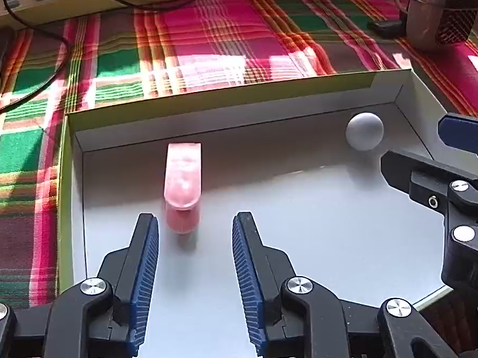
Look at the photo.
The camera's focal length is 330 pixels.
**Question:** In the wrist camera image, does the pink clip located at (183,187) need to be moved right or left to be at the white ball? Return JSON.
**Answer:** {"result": "right"}

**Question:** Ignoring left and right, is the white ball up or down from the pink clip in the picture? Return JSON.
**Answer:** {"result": "up"}

